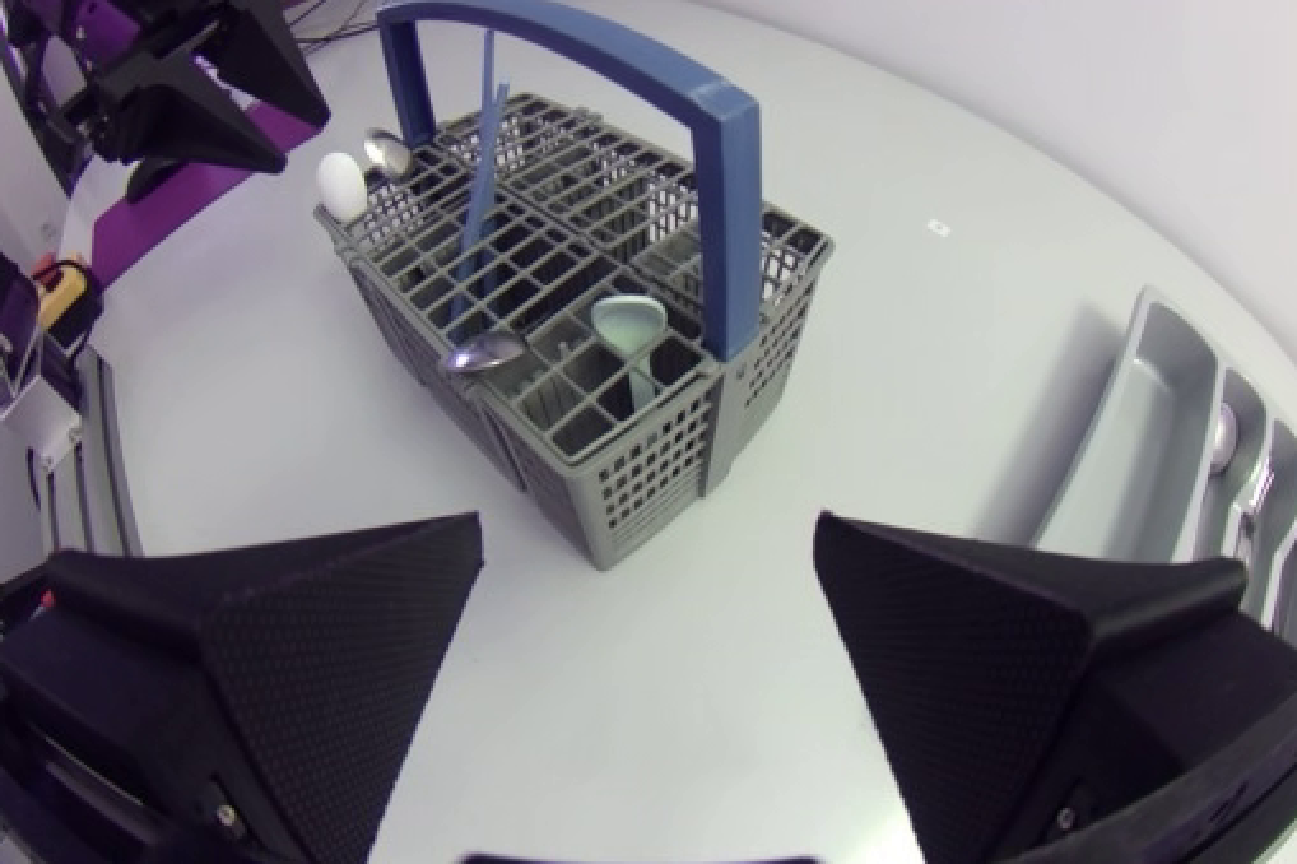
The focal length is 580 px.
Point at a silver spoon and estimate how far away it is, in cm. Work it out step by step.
Pixel: (475, 352)
Edges: (448, 368), (521, 337)
Span in pixels = sqrt((521 - 448)^2 + (368 - 337)^2) = 79 px
Actual span: about 2.7 cm
Depth = focal length * actual span / span in pixels = 580 * 2.7 / 79 = 19.8 cm
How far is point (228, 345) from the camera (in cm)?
36.3
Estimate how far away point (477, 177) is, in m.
0.23
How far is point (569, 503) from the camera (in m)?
0.21
